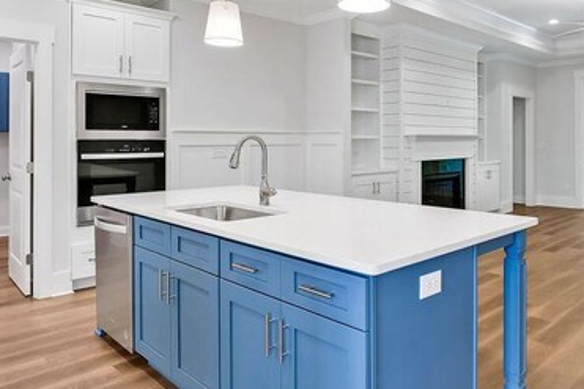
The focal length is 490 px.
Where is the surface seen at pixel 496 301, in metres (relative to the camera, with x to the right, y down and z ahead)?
(1.53, 0.80, 3.55)

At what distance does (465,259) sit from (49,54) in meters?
3.72

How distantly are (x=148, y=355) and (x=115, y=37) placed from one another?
2844 millimetres

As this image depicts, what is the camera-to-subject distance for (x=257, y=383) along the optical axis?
1954 mm

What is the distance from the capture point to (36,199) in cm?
422

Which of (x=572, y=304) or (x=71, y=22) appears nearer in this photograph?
(x=572, y=304)

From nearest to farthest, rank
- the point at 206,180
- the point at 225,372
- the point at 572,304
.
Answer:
1. the point at 225,372
2. the point at 572,304
3. the point at 206,180

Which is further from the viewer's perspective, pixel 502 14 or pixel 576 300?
pixel 502 14

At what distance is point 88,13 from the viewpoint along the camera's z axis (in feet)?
14.0

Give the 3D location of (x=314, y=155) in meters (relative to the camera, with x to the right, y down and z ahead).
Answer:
(0.28, -0.47, 5.73)

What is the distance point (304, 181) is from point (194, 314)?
364 centimetres

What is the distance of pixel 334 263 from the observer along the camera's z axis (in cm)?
152

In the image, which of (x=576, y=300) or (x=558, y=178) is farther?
(x=558, y=178)

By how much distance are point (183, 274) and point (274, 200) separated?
31.4 inches

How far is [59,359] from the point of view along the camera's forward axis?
3113mm

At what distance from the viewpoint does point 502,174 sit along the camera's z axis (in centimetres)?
792

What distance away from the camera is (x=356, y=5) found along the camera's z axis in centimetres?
211

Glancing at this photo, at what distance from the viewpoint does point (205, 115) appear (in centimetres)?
503

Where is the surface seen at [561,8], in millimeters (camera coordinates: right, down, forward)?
(3380, -2332, 5596)

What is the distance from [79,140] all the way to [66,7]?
1.09 metres

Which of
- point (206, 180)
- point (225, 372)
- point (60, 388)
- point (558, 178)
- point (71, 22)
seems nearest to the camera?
point (225, 372)

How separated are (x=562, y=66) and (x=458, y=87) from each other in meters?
2.86

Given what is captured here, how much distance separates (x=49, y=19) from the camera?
4130mm
